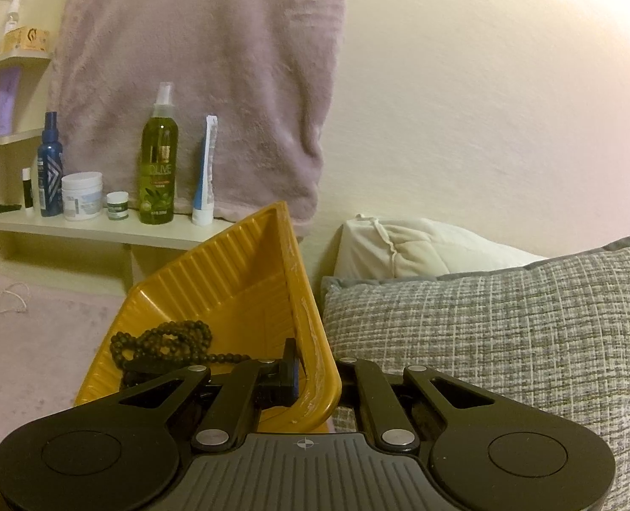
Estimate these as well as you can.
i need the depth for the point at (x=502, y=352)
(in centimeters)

20.2cm

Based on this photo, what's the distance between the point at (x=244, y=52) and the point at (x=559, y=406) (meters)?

0.460m

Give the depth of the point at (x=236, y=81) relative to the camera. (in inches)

13.2in

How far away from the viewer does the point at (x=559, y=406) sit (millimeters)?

152mm

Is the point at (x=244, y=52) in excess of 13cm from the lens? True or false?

true

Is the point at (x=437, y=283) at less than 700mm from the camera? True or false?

true

